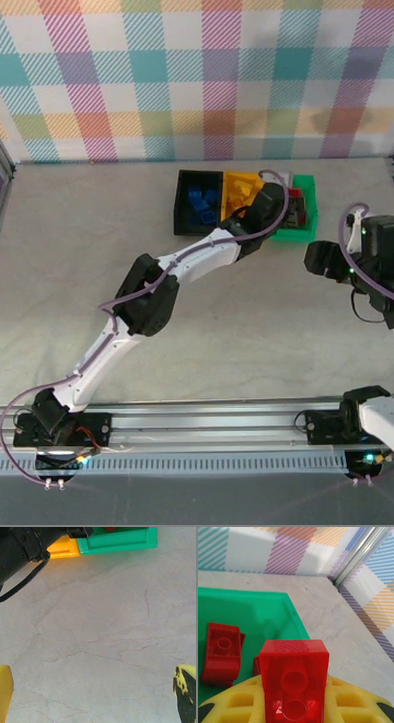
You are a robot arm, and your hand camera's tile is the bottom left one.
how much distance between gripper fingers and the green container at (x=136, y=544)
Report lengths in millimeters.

265

